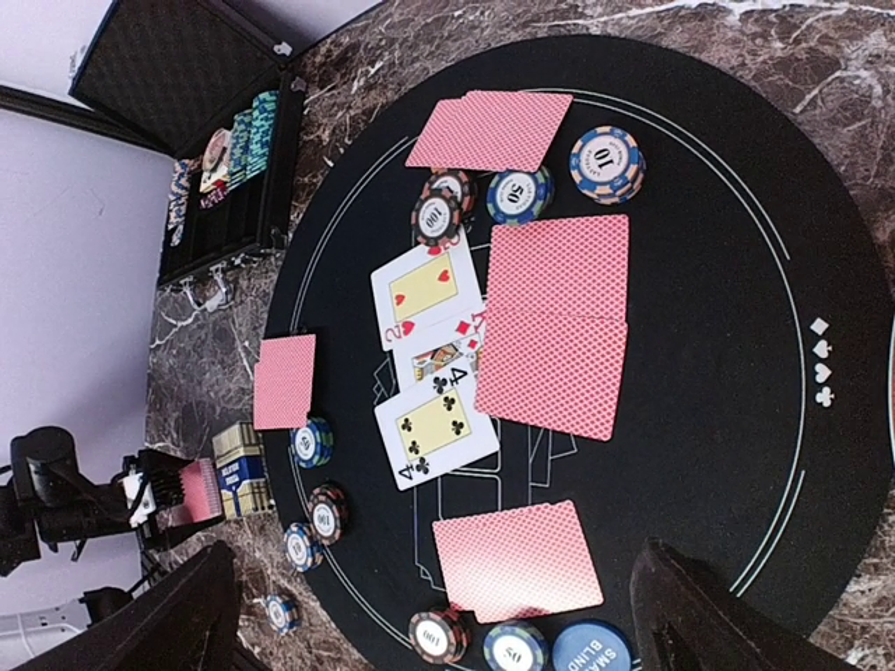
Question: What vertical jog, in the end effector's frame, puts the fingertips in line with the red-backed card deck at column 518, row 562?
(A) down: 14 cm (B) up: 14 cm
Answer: (A)

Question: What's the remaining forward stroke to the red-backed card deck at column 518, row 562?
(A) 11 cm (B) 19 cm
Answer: (A)

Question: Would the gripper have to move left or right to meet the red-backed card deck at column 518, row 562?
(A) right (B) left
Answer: (A)

